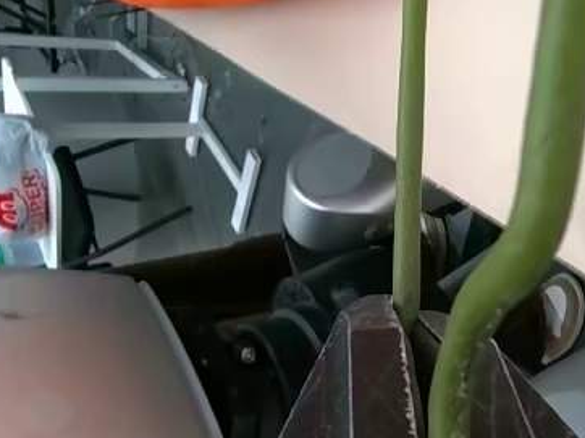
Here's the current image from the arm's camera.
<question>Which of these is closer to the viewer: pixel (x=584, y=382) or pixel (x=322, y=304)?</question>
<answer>pixel (x=584, y=382)</answer>
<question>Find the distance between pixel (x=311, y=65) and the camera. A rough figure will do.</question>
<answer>about 249 mm</answer>
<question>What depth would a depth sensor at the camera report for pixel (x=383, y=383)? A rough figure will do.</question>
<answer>about 66 mm</answer>
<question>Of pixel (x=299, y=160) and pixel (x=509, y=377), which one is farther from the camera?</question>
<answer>pixel (x=299, y=160)</answer>
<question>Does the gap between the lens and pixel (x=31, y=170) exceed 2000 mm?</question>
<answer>no</answer>
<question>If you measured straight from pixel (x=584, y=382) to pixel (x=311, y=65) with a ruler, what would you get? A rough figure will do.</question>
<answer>about 196 mm</answer>
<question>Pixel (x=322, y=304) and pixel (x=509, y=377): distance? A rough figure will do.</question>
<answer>about 280 mm</answer>
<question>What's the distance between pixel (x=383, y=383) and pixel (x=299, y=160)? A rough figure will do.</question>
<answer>about 373 mm</answer>
